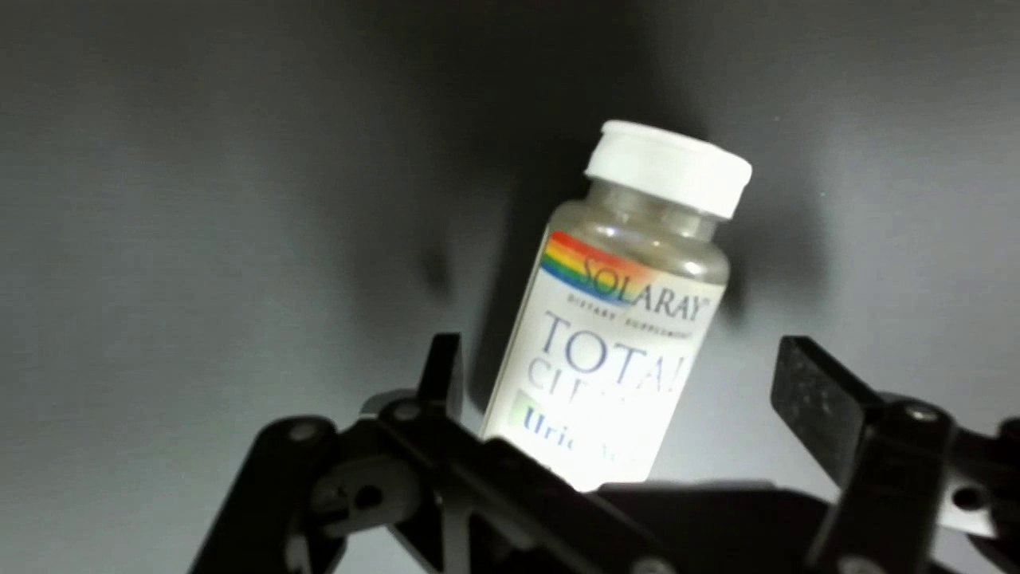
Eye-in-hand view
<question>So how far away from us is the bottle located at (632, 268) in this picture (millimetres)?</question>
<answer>around 149 mm</answer>
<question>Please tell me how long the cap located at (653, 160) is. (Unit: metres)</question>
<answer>around 0.040 m</answer>
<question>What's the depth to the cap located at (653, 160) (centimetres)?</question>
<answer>around 14.8 cm</answer>
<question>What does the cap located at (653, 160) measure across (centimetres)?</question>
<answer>around 1.6 cm</answer>
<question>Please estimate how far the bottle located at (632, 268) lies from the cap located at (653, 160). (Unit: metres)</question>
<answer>around 0.028 m</answer>
